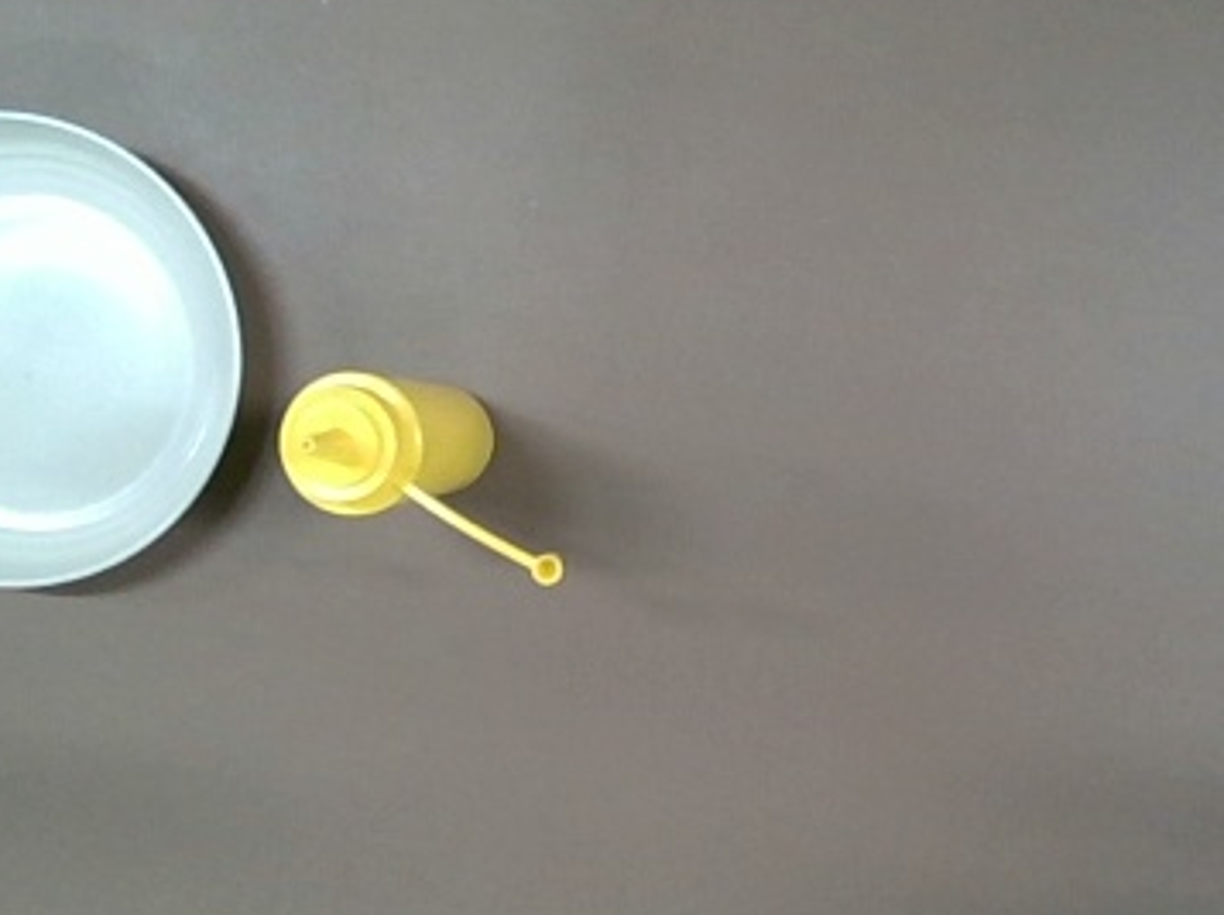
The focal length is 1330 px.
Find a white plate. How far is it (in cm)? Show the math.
Pixel: (1, 306)
Opposite edges: (3, 114), (3, 584)
Size in the image = 584 - 114 = 470 px
True size: about 19.7 cm
Distance from the camera = focal length * true size / size in the image = 1330 * 19.7 / 470 = 55.7 cm
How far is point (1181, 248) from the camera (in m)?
0.574
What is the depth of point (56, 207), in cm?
56.4
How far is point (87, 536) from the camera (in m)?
0.567
